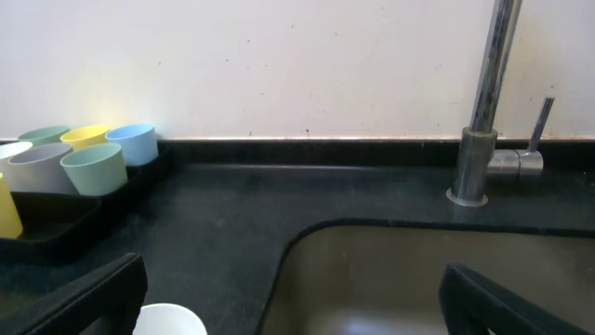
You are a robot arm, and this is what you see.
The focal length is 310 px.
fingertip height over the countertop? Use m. Approximately 0.159 meters.
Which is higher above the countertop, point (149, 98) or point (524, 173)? Point (149, 98).
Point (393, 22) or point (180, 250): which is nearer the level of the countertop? Point (180, 250).
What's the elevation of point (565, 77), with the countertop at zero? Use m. Approximately 0.124 meters.
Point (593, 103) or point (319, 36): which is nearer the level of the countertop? Point (593, 103).
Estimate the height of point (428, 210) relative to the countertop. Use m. Approximately 0.000 meters.
